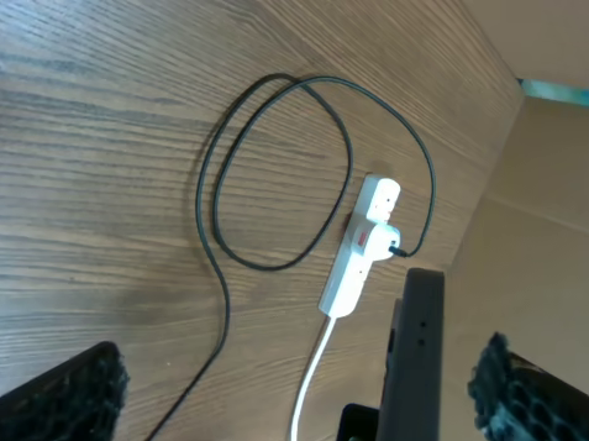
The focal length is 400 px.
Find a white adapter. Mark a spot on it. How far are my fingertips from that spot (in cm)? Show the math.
Where the fingertips would meet: at (303, 365), depth: about 9.5 cm
White adapter: at (371, 235), depth: about 50.9 cm
Forward = object depth - fingertip depth = 50.9 - 9.5 = 41.4 cm
Right of the fingertips: about 8.1 cm
Down from the fingertips: about -1.8 cm
Total distance = sqrt(forward^2 + right^2 + down^2) = sqrt(41.4^2 + 8.1^2 + (-1.8)^2) = 42.2 cm
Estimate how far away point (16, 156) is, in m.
0.267
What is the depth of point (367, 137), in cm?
51.2
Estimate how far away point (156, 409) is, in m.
0.439
